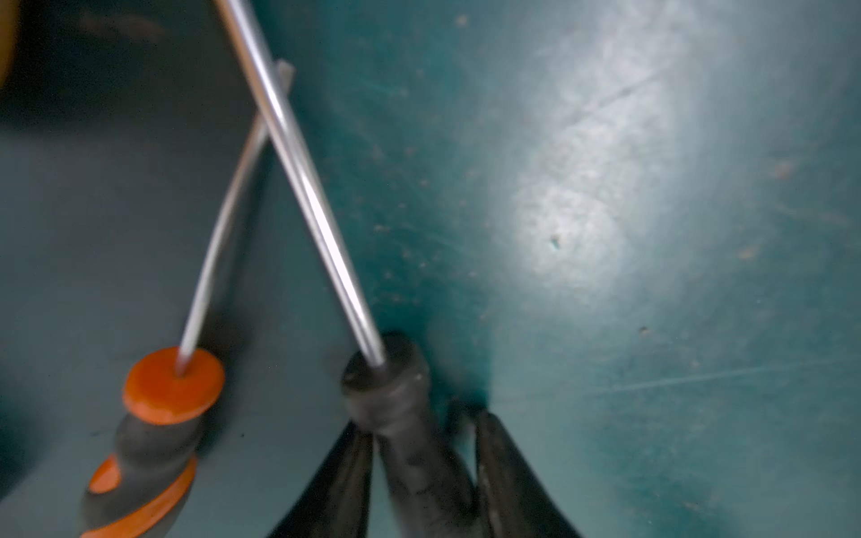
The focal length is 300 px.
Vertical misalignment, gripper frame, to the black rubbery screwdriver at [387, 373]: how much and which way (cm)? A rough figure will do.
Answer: Roughly 3 centimetres up.
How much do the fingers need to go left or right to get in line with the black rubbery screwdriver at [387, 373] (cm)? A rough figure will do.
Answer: Maybe 1 centimetre left.
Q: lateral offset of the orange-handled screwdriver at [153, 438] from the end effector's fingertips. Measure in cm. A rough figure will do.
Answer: Approximately 7 centimetres left.
